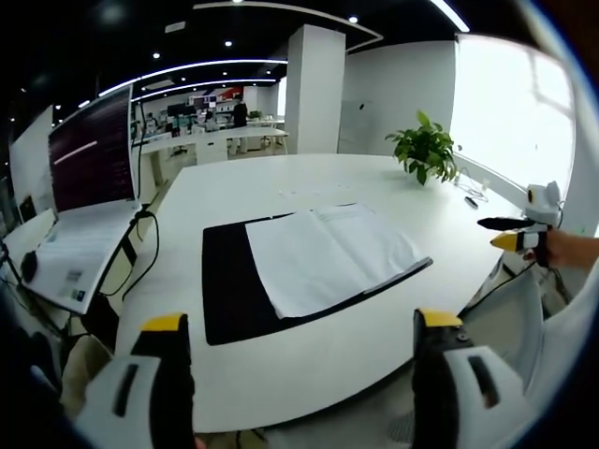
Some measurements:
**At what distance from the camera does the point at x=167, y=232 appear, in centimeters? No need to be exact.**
45

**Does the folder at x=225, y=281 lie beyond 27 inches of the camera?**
No

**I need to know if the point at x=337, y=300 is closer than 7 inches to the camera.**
No

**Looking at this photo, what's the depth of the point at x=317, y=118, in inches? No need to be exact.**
106

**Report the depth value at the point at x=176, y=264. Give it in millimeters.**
359

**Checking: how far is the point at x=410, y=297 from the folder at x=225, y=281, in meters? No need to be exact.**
0.35

